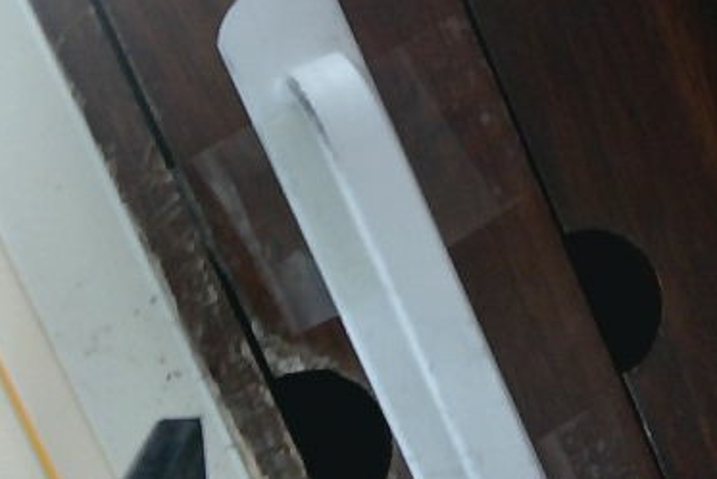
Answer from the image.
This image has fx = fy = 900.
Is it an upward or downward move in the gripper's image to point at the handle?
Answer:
Up
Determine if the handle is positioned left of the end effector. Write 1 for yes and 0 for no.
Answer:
1
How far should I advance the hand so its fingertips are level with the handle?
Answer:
58mm
